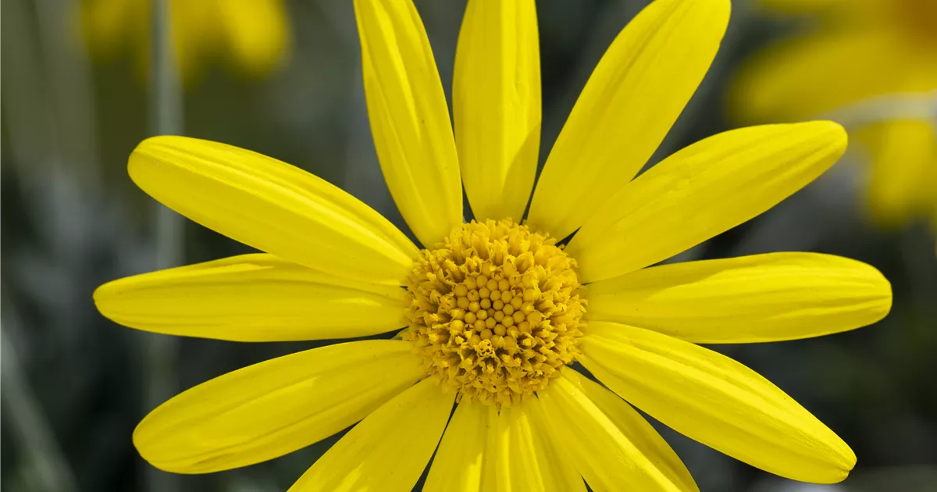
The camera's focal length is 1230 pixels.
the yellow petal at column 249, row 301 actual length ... 20 millimeters.
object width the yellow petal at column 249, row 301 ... 6 millimeters.
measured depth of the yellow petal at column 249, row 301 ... 80 millimeters.
